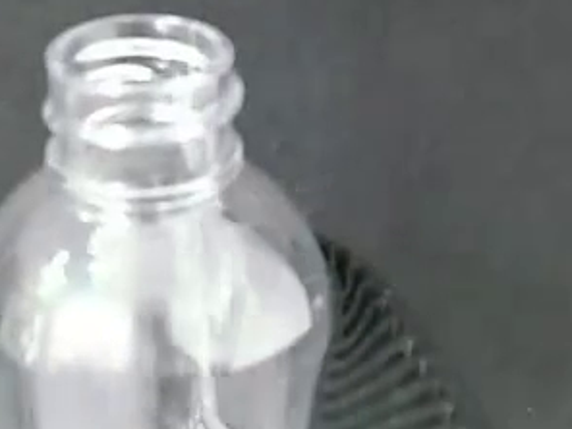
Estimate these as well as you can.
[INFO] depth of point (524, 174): 212 mm.
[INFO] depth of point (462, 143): 207 mm.
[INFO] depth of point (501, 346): 232 mm.
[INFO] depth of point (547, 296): 228 mm.
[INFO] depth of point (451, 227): 216 mm.
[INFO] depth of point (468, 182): 211 mm.
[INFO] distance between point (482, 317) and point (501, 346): 10 mm.
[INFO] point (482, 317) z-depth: 228 mm.
